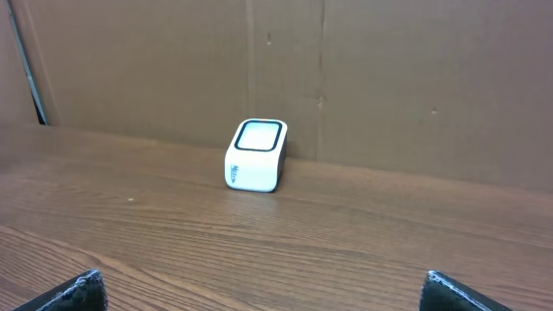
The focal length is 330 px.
The scanner — how wide is it in reality (centimeters)? Leave out the unit. -> 9.4
